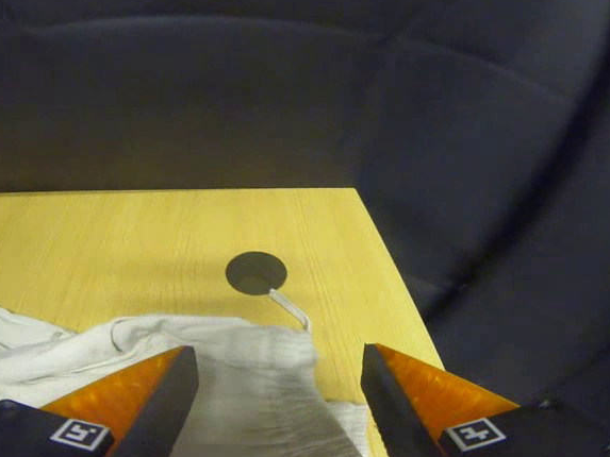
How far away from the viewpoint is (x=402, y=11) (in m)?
0.215

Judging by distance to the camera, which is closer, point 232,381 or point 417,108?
point 232,381

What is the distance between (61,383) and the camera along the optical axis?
169 mm

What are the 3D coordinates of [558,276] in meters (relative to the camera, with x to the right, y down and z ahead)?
(0.325, 0.076, 0.343)

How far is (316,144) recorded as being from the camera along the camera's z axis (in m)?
0.339

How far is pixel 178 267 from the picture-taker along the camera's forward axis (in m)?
0.309

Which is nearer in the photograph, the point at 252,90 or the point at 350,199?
the point at 252,90

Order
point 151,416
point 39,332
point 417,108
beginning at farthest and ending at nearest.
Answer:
point 417,108 → point 39,332 → point 151,416

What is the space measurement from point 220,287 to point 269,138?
0.171 m

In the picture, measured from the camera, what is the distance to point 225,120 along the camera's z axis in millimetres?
300

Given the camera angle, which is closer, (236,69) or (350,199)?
(236,69)

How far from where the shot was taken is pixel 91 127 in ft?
0.902

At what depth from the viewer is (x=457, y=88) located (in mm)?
281

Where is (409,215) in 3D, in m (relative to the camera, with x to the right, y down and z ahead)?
(0.141, -0.019, 0.443)

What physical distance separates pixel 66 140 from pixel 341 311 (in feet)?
1.110

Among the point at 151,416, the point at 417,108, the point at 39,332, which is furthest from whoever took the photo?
the point at 417,108

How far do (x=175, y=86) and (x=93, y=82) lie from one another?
0.077 meters

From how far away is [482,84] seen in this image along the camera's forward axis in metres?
0.274

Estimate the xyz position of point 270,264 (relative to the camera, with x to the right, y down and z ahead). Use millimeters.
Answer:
(-33, 40, 331)

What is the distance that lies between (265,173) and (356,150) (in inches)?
4.10

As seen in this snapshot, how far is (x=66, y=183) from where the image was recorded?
0.341 meters

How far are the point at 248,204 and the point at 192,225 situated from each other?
0.247 feet

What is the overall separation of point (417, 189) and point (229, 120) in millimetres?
248
